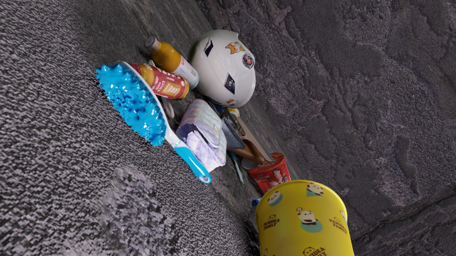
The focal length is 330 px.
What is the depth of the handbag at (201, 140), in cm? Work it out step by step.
Endpoints: (184, 113), (226, 162)
Actual span ~ 15.1 cm
Span in pixels = sqrt((226 - 184)**2 + (162 - 113)**2) = 65 px
Distance from the camera = focal length * actual span / span in pixels = 330 * 15.1 / 65 = 76.7 cm
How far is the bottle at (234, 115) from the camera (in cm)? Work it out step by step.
Endpoints: (223, 115), (239, 115)
Actual span ~ 6.4 cm
Span in pixels = 239 - 223 = 16 px
Distance from the camera = focal length * actual span / span in pixels = 330 * 6.4 / 16 = 132.0 cm
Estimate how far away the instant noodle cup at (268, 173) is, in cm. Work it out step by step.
Endpoints: (252, 178), (284, 155)
Actual span ~ 13.5 cm
Span in pixels = sqrt((284 - 252)**2 + (178 - 155)**2) = 39 px
Distance from the camera = focal length * actual span / span in pixels = 330 * 13.5 / 39 = 114.2 cm
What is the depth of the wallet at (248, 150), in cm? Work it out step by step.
Endpoints: (229, 149), (261, 164)
Actual span ~ 11.6 cm
Span in pixels = sqrt((261 - 229)**2 + (164 - 149)**2) = 35 px
Distance from the camera = focal length * actual span / span in pixels = 330 * 11.6 / 35 = 109.4 cm
